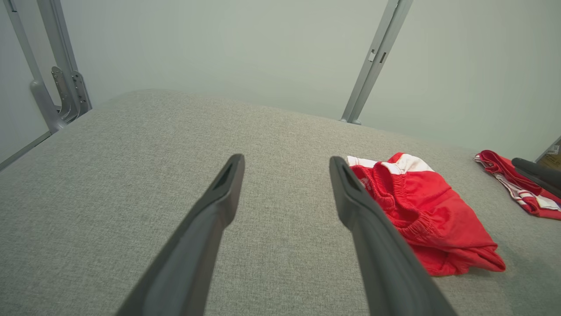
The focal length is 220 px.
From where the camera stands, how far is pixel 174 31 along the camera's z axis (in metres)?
0.550

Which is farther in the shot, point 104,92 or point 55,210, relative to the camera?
point 104,92

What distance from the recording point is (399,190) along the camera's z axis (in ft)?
0.797

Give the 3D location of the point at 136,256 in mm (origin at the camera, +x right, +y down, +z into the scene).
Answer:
(-121, 89, 175)

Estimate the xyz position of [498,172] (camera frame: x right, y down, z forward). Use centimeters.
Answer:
(42.0, 4.1, 39.1)

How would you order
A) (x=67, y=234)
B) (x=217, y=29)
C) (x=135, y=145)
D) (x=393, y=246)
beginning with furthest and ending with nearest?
(x=217, y=29) → (x=135, y=145) → (x=67, y=234) → (x=393, y=246)

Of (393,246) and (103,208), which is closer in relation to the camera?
(393,246)

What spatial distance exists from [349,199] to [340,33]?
0.664 metres

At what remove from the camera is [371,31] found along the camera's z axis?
0.626m

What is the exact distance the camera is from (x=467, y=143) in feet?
2.579

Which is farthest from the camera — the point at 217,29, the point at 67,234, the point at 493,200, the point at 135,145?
the point at 217,29

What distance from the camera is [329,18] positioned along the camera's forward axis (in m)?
0.589

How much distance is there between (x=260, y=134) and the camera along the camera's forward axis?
1.124ft

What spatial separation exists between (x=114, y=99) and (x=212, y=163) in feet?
0.793

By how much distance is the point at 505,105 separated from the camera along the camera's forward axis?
0.696m

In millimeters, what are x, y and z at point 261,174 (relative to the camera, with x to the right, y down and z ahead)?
(-23, 29, 273)

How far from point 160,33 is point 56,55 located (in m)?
0.283

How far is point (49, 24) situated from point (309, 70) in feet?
2.262

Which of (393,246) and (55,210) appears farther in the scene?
(55,210)

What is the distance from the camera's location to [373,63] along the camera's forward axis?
66.8 cm

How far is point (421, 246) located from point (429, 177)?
0.266 ft

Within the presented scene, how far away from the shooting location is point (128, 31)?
531 mm

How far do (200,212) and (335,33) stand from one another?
68.1 cm
